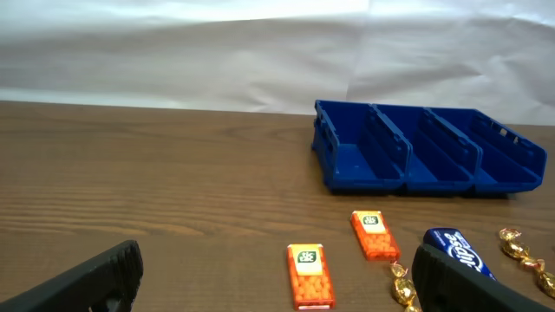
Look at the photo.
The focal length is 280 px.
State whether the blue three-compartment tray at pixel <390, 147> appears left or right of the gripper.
right

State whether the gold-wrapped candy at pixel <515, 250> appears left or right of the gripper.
right

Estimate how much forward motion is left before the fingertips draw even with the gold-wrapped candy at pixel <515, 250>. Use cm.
around 18.5 centimetres

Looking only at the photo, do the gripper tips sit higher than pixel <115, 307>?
yes

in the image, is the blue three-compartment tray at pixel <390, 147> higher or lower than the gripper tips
higher

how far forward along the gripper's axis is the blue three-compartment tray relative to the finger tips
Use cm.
around 30.6 centimetres

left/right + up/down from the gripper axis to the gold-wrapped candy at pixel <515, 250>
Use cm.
right by 26.8 centimetres and down by 16.4 centimetres

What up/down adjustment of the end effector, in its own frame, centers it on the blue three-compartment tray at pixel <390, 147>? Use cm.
down by 9.4 centimetres

